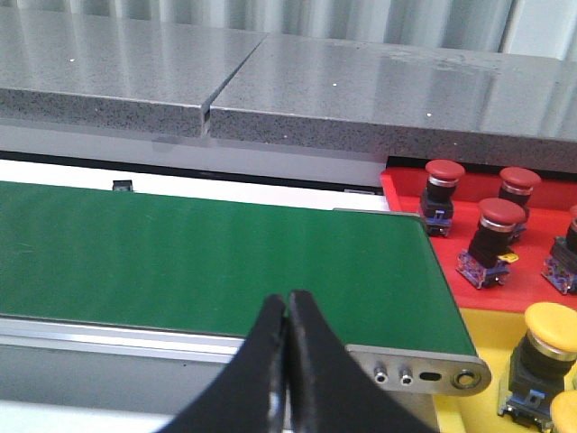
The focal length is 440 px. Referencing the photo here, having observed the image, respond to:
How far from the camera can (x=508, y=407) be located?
0.935ft

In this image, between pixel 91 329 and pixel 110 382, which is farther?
pixel 110 382

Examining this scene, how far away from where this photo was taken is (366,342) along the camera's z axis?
0.817ft

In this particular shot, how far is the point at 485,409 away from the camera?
11.68 inches

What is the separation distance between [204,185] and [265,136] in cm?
9.9

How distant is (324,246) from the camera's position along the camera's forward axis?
328 mm

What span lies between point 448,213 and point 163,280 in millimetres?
306

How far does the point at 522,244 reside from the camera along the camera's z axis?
0.474 metres

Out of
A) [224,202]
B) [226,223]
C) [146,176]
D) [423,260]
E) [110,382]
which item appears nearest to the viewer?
[110,382]

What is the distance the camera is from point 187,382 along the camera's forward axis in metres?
0.263

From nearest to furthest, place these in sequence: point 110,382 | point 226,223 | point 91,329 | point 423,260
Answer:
point 91,329
point 110,382
point 423,260
point 226,223

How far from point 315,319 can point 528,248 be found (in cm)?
44.6

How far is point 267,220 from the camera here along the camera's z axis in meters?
0.353

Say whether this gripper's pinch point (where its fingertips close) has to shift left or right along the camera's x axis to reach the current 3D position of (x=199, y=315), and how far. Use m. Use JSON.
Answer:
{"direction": "left", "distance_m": 0.053}

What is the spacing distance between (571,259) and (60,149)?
57.7 centimetres

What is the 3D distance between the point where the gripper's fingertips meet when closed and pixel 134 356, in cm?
17.1

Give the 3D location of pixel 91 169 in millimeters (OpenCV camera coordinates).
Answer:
(-246, -47, 566)

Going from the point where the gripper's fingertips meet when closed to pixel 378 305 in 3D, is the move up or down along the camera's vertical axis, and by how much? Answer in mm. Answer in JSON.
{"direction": "down", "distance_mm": 30}

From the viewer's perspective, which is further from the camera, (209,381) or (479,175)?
(479,175)

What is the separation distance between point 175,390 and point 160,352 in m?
0.034

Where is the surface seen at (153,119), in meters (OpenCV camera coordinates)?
(-0.154, -0.102, 0.521)

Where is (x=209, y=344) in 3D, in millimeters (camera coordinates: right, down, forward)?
(-42, 76, 246)

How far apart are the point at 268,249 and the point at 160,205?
0.338 feet

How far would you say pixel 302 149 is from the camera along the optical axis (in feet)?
1.763

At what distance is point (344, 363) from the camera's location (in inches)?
3.12

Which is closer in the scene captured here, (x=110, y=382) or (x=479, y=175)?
(x=110, y=382)

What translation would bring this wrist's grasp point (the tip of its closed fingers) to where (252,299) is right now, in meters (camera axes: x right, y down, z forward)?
(-0.023, 0.025, 0.156)
